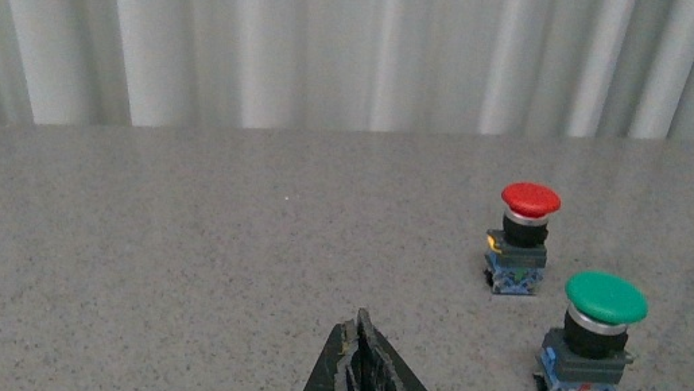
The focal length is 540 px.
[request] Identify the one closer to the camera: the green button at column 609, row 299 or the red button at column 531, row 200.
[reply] green button
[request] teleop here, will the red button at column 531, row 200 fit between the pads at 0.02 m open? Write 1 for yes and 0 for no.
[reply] 0
